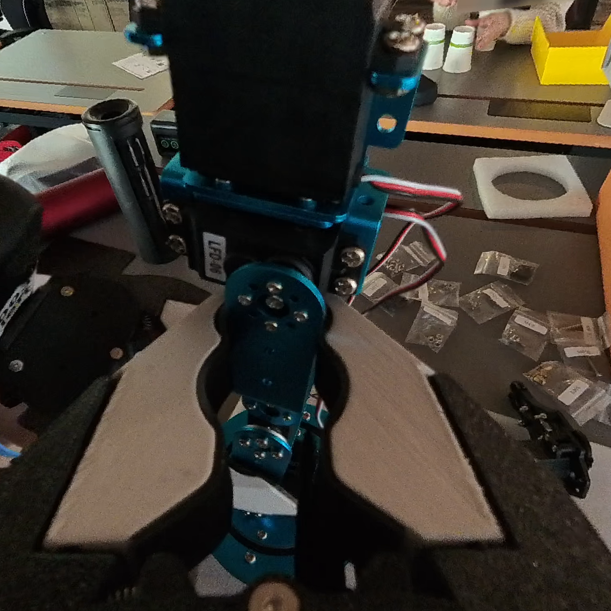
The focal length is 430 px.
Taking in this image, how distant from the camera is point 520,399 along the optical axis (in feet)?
1.240

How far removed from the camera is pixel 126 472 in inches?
2.73

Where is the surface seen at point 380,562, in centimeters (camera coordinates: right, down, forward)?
(1.0, 3.6, 5.8)

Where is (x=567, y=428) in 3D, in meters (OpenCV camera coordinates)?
(0.186, 0.090, 0.317)

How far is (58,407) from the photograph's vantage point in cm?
18.4

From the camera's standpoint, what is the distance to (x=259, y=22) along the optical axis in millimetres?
79

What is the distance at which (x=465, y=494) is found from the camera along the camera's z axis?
0.069 meters

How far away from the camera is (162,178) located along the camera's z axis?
102 millimetres

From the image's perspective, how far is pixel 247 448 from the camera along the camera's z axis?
162 millimetres

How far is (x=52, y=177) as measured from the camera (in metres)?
0.616

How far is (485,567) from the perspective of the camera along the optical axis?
0.193ft

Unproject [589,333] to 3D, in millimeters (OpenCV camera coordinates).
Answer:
(274, 30, 440)
